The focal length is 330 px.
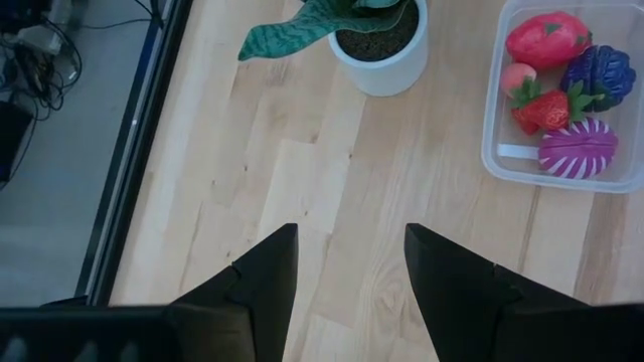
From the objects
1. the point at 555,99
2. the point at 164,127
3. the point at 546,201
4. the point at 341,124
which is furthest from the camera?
the point at 164,127

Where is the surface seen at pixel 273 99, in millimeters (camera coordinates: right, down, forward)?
(-66, -110, 421)

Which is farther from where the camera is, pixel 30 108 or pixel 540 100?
pixel 30 108

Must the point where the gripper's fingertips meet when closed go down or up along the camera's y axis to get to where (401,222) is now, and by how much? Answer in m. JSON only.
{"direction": "down", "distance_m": 0.023}

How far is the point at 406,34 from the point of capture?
0.30 metres

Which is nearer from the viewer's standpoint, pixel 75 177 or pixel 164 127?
pixel 164 127

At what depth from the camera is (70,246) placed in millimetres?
1724

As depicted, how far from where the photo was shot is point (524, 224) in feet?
1.03

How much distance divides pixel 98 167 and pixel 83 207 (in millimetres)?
231

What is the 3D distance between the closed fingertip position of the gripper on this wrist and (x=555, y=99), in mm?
259

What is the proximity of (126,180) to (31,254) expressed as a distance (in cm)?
194.9

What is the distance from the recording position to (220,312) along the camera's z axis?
46 millimetres

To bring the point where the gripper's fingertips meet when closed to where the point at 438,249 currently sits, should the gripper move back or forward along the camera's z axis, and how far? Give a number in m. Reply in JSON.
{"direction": "back", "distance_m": 0.026}

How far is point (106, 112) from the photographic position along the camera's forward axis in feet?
5.78

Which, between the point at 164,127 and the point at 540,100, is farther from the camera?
the point at 164,127

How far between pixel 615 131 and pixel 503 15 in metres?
0.15

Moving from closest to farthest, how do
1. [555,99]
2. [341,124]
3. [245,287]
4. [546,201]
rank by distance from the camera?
[245,287]
[555,99]
[546,201]
[341,124]

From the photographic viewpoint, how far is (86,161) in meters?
1.76

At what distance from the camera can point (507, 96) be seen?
0.33m

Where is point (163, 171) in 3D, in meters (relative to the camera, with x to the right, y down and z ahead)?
(-0.231, -0.018, 0.465)

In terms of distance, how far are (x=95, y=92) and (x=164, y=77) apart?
5.682 ft

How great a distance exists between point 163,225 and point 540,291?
47.6 centimetres

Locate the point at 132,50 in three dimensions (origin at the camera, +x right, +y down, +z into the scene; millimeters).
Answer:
(-1045, -724, 1754)

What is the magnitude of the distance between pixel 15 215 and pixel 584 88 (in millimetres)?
2602

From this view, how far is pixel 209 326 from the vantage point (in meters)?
0.04

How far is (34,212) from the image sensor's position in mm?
1838

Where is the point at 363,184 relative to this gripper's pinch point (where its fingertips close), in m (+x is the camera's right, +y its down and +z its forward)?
(0.034, -0.018, 0.260)
